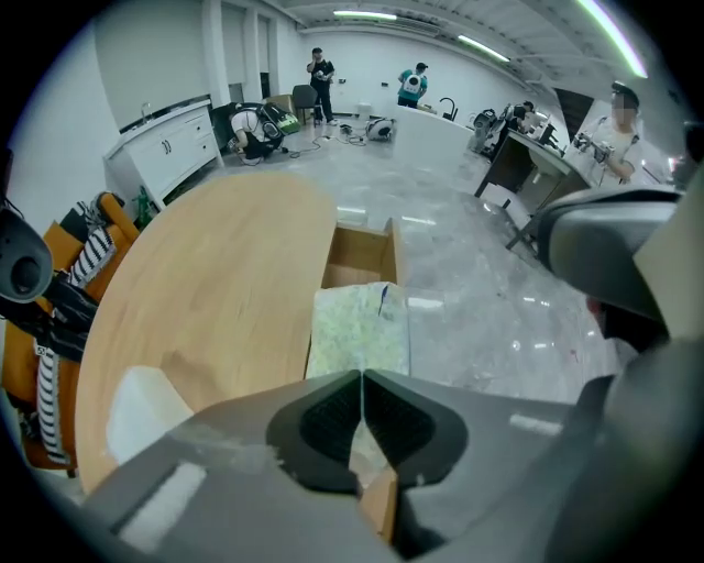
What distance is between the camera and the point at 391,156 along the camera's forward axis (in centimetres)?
156.9

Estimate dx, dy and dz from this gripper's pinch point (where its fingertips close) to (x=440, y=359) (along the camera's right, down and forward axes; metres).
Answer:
(0.320, 0.227, 0.459)

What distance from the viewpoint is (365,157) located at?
1.476m

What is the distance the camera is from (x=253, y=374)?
0.132 m

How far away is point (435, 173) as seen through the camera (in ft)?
4.806

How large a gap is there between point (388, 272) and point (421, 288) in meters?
0.512

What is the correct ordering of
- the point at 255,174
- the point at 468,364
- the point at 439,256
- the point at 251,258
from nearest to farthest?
1. the point at 251,258
2. the point at 255,174
3. the point at 468,364
4. the point at 439,256

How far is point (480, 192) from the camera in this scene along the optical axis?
1.260 meters

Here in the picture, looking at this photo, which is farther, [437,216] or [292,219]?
[437,216]

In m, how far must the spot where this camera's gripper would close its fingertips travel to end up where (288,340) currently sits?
0.085

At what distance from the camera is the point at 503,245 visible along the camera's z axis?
3.205 ft

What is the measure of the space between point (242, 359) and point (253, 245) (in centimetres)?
14.9

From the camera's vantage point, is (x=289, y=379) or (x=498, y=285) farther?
(x=498, y=285)

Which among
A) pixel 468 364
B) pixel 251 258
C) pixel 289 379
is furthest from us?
pixel 468 364

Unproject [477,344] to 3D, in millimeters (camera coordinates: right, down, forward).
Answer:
(531, 254, 601)

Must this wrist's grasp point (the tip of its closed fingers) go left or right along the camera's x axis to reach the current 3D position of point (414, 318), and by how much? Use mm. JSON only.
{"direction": "right", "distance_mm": 231}

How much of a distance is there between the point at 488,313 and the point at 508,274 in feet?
1.356

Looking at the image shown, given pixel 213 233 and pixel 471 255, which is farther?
pixel 471 255

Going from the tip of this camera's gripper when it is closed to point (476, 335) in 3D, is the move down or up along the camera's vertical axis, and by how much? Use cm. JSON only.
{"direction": "down", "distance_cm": 16.6}

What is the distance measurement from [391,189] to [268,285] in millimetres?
1277

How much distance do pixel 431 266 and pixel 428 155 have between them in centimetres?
143.1

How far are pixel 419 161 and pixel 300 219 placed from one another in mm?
1878

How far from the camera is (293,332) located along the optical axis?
0.157m

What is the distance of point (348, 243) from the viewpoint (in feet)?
1.004

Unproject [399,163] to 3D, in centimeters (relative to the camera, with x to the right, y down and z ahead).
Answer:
(47.0, -130.5, 148.7)

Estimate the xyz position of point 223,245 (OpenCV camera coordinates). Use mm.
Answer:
(-194, -60, 203)

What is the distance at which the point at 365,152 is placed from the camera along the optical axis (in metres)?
1.569
